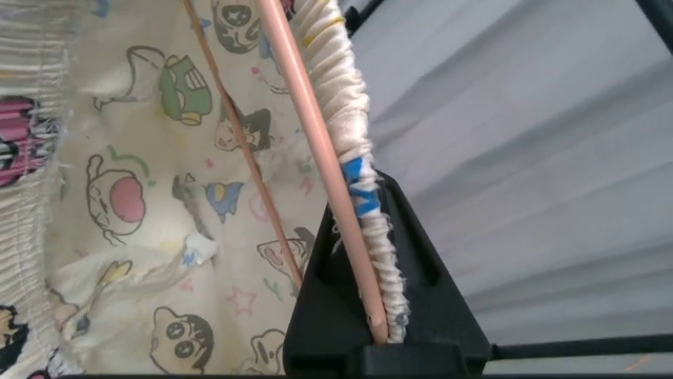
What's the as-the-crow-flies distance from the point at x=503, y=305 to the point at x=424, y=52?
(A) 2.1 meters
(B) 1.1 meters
B
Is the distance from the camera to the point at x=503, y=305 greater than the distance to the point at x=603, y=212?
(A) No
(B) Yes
B
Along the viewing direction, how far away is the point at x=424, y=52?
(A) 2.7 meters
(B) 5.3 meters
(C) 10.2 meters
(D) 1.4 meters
D
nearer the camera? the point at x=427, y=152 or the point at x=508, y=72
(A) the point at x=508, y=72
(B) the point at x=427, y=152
A
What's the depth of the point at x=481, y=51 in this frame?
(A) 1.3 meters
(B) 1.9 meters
A
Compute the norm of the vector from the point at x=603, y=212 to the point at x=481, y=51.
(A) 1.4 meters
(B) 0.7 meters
B
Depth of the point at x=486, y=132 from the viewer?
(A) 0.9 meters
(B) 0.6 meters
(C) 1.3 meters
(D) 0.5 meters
C
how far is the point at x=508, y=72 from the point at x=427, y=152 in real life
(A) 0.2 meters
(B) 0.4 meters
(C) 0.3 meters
B
